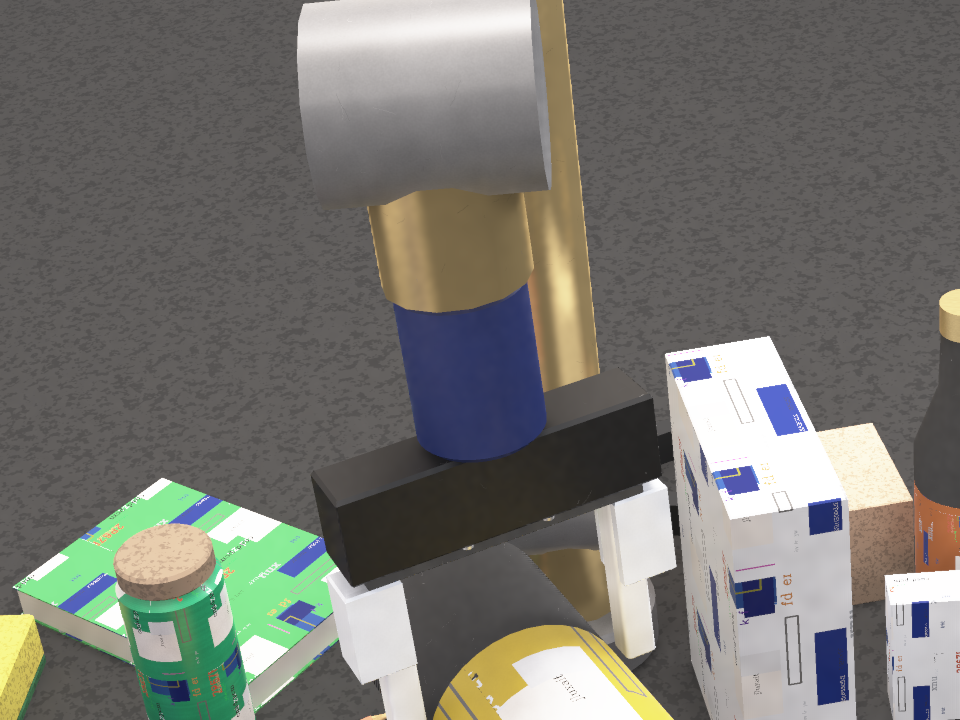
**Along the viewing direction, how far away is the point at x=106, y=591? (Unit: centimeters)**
139

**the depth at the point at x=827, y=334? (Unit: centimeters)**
160

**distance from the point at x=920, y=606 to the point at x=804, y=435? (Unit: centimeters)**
15

